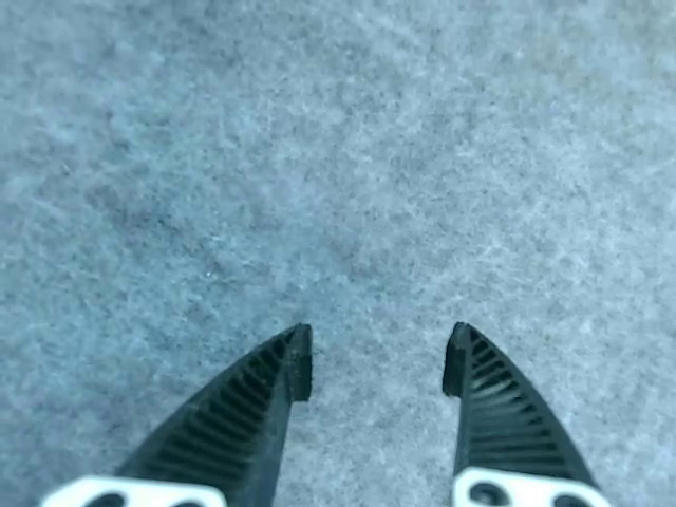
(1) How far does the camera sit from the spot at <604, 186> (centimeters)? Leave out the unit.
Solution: 15.2
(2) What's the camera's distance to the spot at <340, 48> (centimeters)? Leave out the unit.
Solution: 14.6
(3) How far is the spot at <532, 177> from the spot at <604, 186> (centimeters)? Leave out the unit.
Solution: 2.4
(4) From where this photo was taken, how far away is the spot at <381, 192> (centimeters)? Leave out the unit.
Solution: 14.3
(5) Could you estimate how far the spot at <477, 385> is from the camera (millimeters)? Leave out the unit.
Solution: 102
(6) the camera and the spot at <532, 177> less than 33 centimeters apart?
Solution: yes
